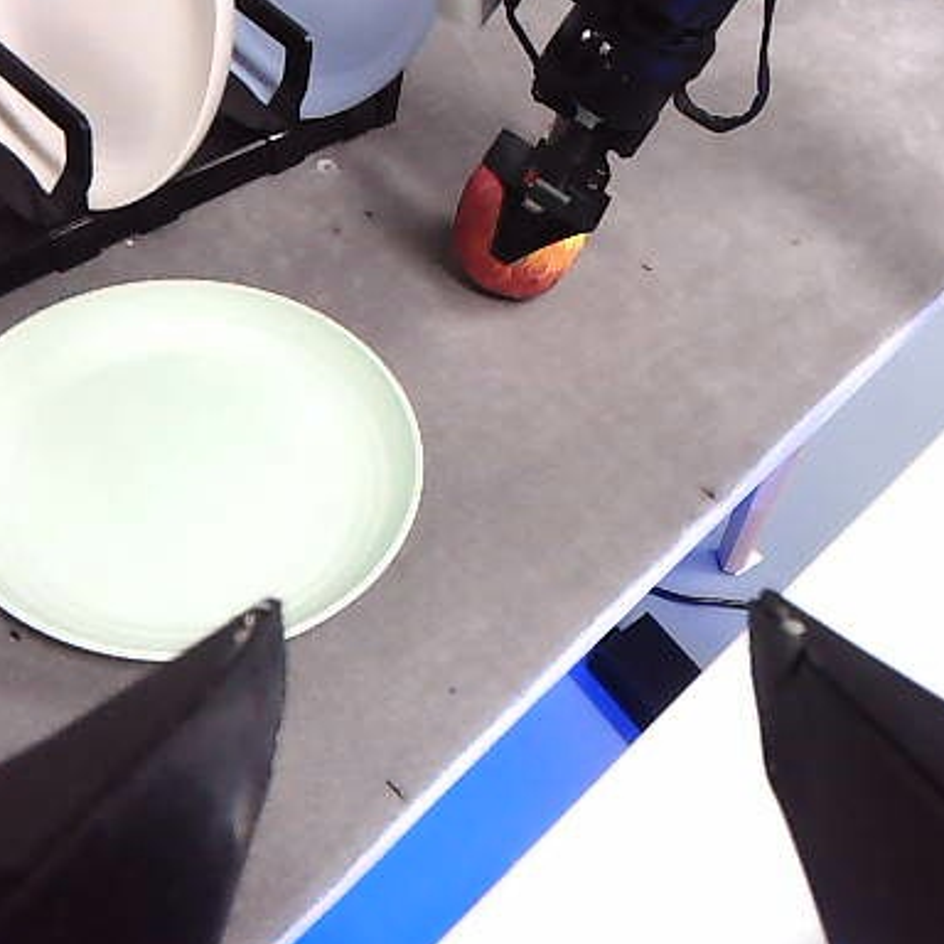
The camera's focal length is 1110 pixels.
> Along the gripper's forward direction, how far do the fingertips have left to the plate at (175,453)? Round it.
about 34 cm
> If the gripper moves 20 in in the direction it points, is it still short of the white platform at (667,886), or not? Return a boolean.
false
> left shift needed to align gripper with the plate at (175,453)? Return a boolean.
true
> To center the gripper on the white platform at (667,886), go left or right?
right
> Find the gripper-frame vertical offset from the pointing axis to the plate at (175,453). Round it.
12 cm down
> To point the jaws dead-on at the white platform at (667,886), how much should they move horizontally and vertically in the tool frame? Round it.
6 cm to the right, 26 cm down
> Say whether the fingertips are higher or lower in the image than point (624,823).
higher
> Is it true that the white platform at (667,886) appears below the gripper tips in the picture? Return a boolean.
true
